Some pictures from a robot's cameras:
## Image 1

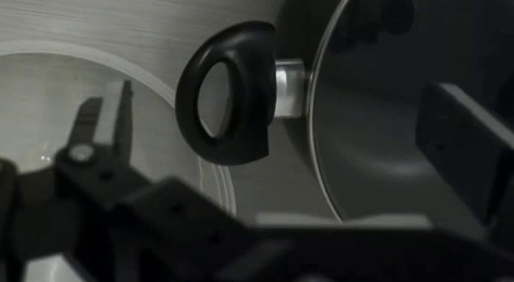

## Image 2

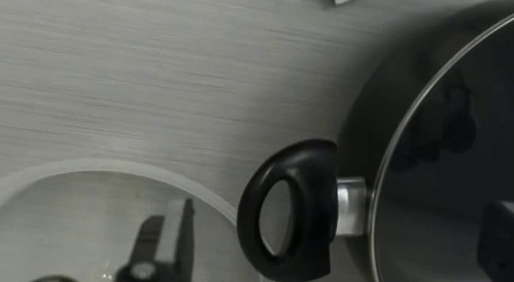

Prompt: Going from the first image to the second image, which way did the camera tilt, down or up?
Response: up

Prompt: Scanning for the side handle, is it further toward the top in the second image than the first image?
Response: no

